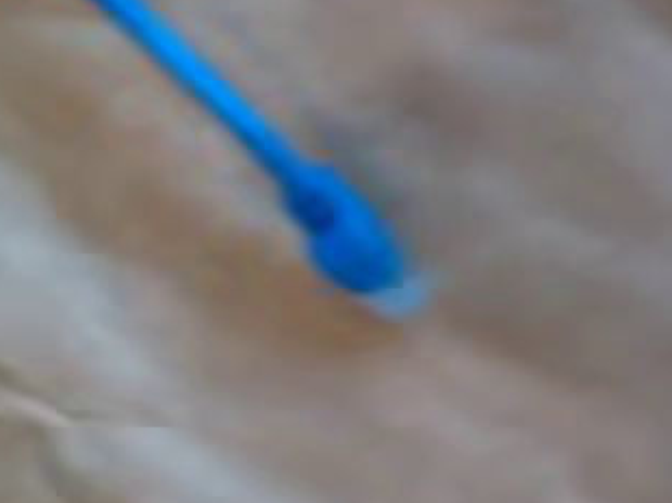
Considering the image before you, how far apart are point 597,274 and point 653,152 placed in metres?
0.030

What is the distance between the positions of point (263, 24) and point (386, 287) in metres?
0.063

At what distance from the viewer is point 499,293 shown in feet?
0.965

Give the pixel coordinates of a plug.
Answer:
(358,256)

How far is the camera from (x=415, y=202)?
0.960 feet

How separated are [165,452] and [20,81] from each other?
93 mm

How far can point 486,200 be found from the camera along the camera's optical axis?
0.288 metres

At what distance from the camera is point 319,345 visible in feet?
1.015

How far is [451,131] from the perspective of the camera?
0.935 ft

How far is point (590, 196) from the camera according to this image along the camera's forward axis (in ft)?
0.923

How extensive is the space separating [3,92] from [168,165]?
0.040 meters

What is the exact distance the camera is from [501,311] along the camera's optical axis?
0.295 m

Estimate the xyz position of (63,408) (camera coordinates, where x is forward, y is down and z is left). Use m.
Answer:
(0.327, 0.038, 0.064)

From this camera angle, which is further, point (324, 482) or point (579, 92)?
point (324, 482)

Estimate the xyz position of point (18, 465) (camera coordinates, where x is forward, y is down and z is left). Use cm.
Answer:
(33.5, 5.2, 7.7)

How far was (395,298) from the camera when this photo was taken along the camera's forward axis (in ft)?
0.985
